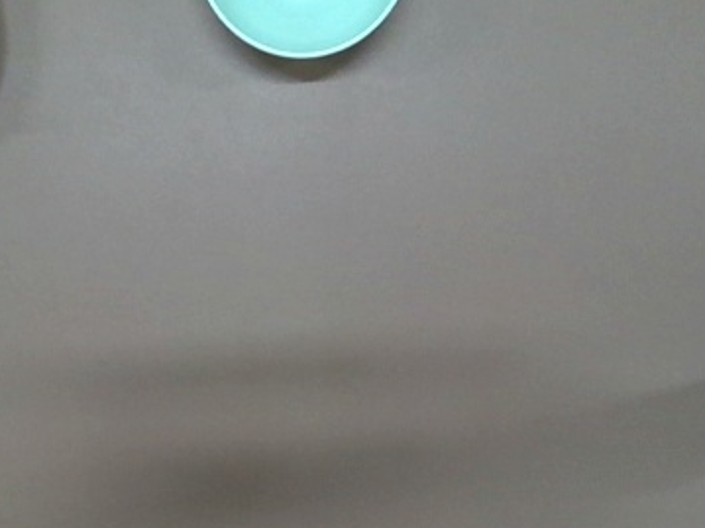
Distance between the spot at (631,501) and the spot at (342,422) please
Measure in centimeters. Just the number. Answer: 23.7
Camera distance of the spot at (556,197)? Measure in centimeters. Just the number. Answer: 57.6
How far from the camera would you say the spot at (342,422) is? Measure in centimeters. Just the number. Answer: 57.6
